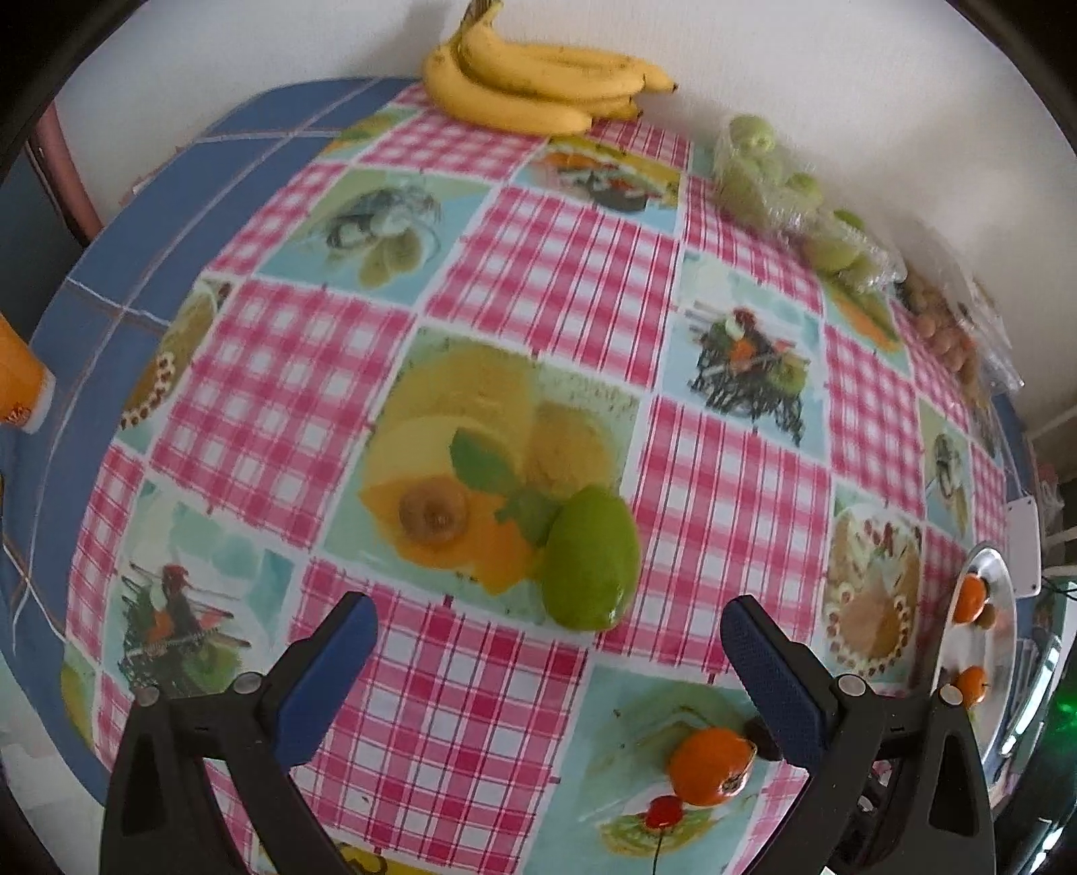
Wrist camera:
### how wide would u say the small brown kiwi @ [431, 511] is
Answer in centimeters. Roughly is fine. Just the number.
3

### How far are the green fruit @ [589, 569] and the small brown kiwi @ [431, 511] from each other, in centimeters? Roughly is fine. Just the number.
7

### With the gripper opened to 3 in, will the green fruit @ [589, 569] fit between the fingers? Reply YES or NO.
YES.

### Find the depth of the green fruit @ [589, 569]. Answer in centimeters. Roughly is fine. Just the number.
14

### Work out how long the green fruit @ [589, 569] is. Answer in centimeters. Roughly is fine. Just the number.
5

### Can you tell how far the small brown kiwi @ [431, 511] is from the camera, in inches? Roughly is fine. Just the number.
6

